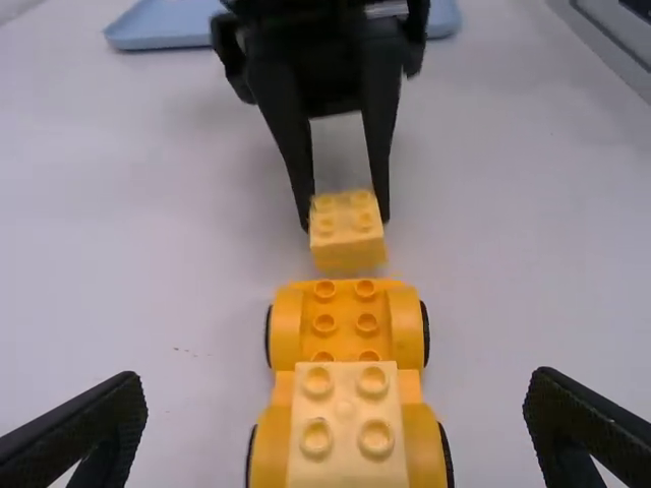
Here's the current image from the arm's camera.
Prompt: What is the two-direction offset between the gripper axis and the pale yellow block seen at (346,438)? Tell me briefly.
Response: Just 0.3cm to the right and 2.1cm down.

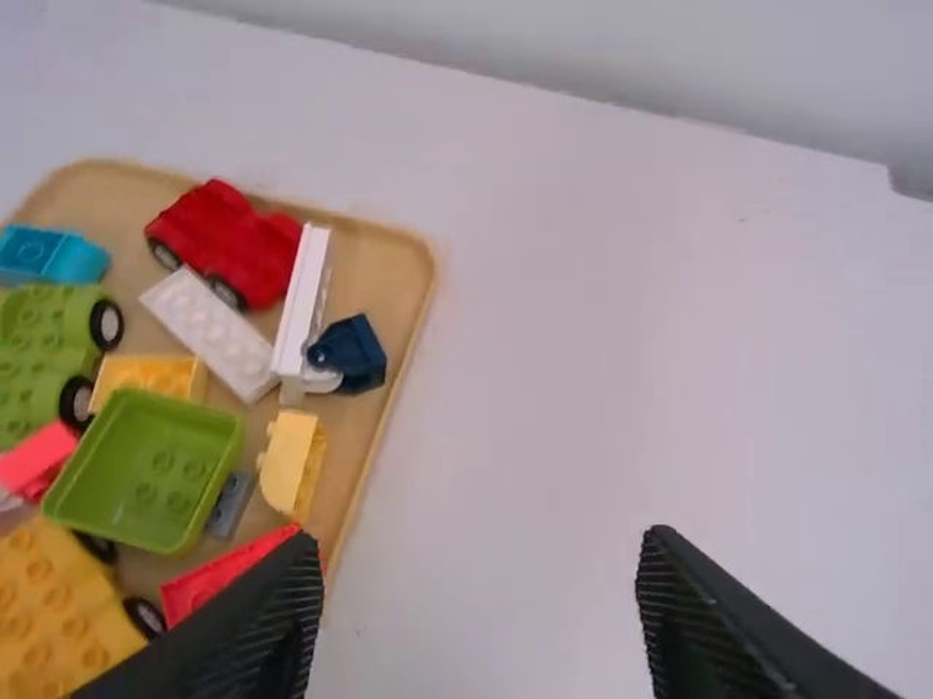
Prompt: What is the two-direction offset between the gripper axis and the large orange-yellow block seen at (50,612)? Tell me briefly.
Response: Just 18.2cm to the left and 13.0cm down.

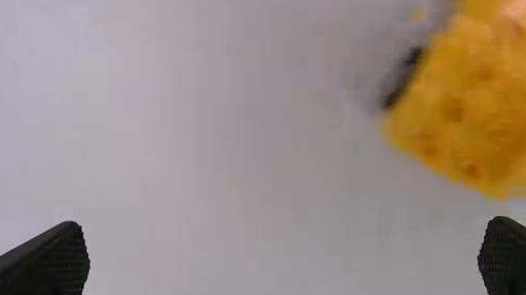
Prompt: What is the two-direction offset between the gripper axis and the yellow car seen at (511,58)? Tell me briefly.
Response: Just 7.5cm to the right and 2.4cm up.

